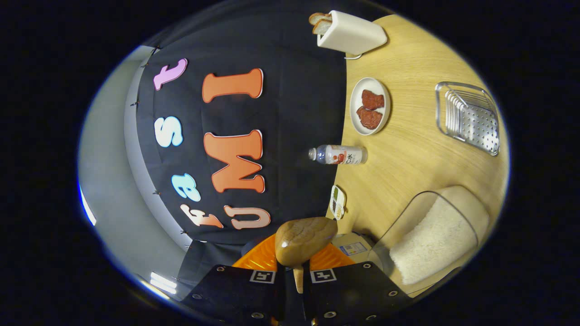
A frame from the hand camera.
range to the spot at (297, 250): 7.7 cm.
distance between the spot at (196, 237) and the spot at (297, 250): 120.5 cm.
the spot at (389, 196) / the spot at (276, 64) distance: 67.4 cm.
est. distance the spot at (190, 193) to the spot at (181, 200): 12.9 cm.
range to the spot at (317, 184): 75.9 cm.
viewer distance to the spot at (389, 196): 30.1 cm.
nearer item, the spot at (190, 193) vs the spot at (276, 64): The spot at (276, 64).
